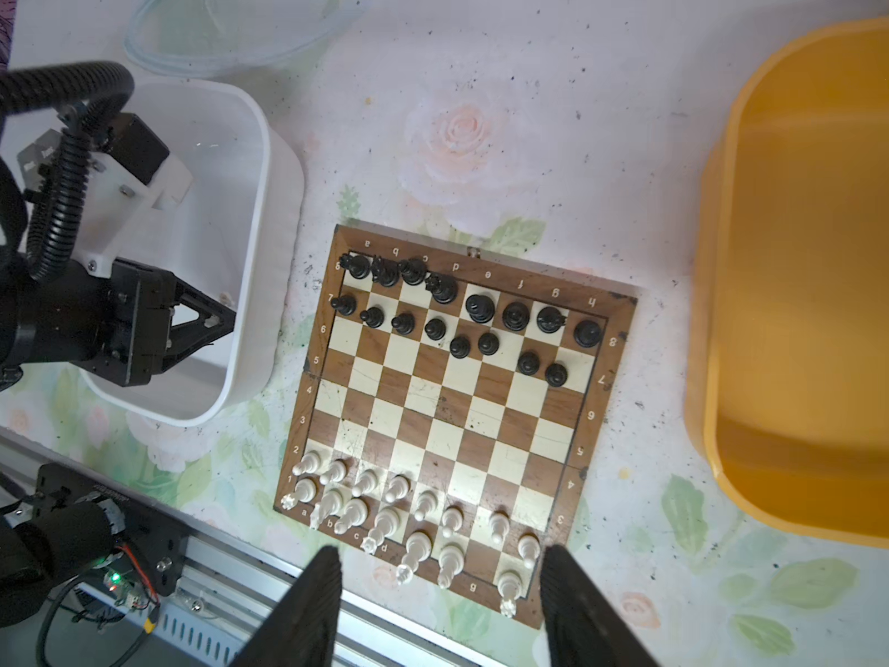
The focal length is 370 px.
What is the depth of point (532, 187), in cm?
28.7
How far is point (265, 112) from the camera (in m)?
0.342
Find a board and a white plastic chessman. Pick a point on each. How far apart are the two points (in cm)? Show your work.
Board: at (486, 436), depth ≈ 28.5 cm
White plastic chessman: at (419, 545), depth ≈ 29.1 cm
Difference in the image plane ≈ 9.5 cm
Depth difference = 29.1 − 28.5 = 0.6 cm
Straight-line distance = √(difference in the image plane² + depth difference²) = √(9.5² + 0.6²) = 9.5 cm
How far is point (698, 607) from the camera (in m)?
0.267
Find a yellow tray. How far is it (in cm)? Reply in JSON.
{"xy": [834, 397], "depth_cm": 24.3}
